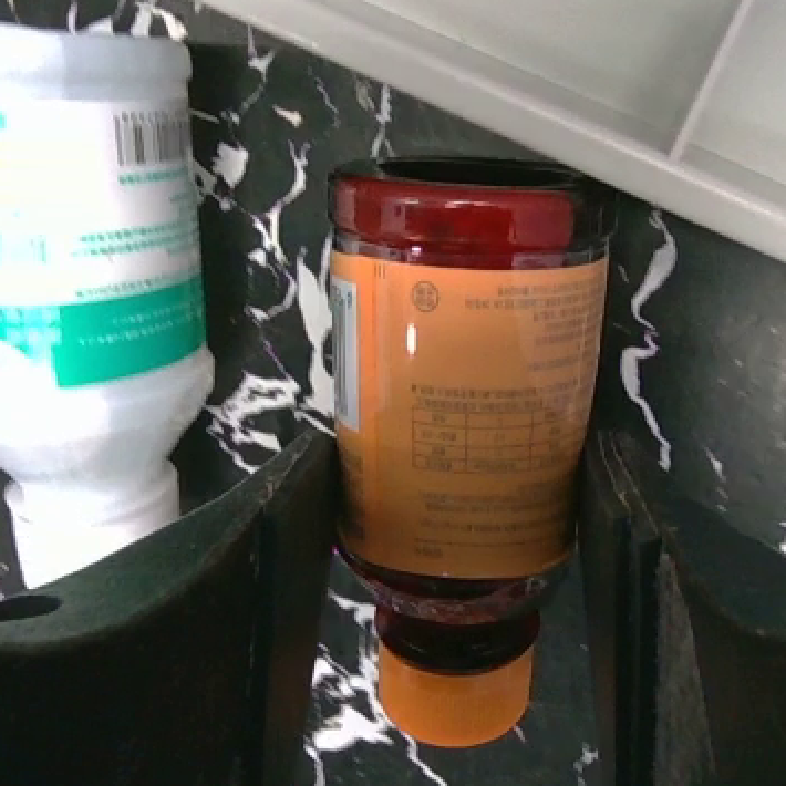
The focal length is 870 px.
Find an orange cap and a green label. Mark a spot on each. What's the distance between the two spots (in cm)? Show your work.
Orange cap: pixel (441, 707), depth ~ 14.7 cm
Green label: pixel (91, 342), depth ~ 13.8 cm
Difference in the image plane ~ 8.3 cm
Depth difference = 14.7 - 13.8 = 0.9 cm
Distance = sqrt(difference in the image plane**2 + depth difference**2) = sqrt(8.3**2 + 0.9**2) = 8.3 cm
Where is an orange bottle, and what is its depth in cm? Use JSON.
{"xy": [470, 262], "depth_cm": 11.9}
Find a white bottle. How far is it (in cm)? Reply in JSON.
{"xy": [43, 140], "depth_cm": 12.9}
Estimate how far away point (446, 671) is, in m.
0.144
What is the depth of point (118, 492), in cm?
15.7
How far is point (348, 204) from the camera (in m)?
0.122
